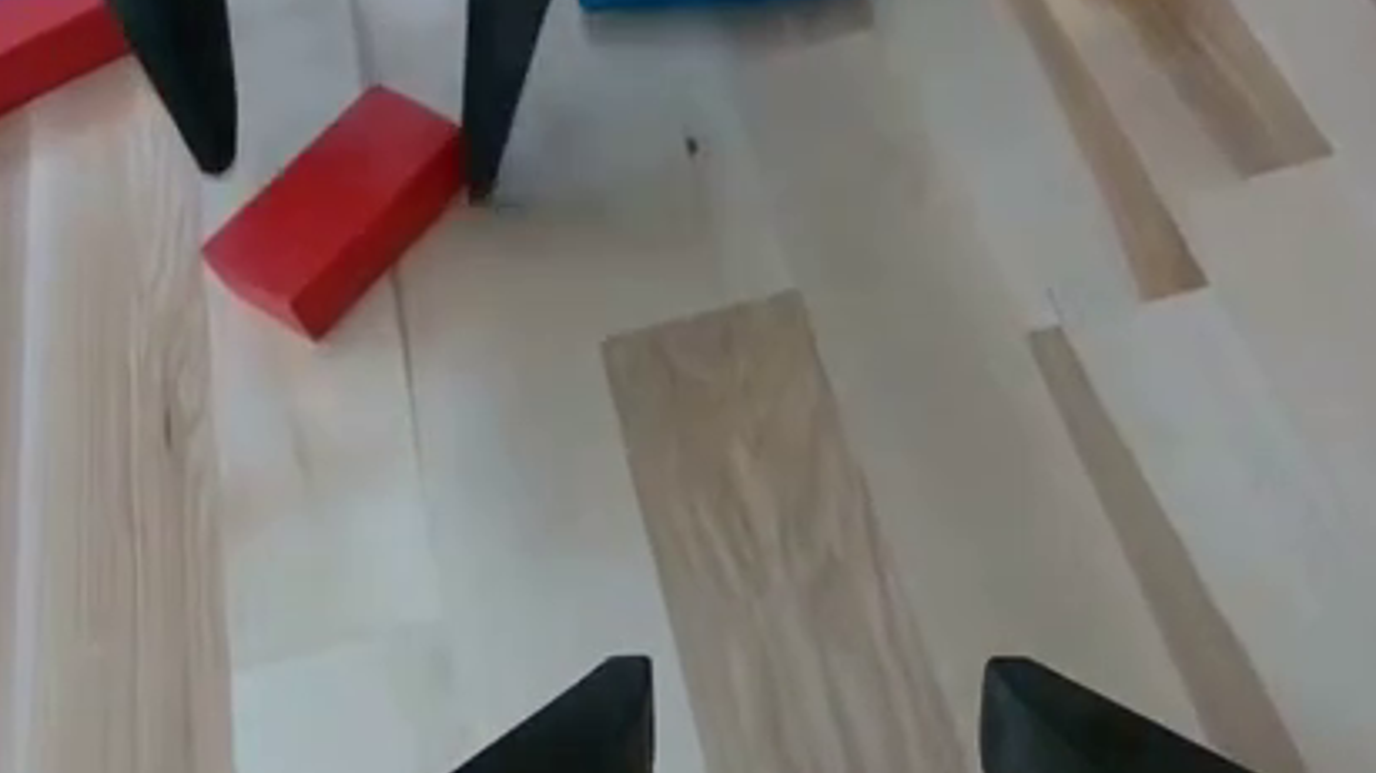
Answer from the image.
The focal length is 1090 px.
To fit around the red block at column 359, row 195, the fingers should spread 3 cm.
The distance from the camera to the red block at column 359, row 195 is 24 cm.
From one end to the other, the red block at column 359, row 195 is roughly 6 cm.
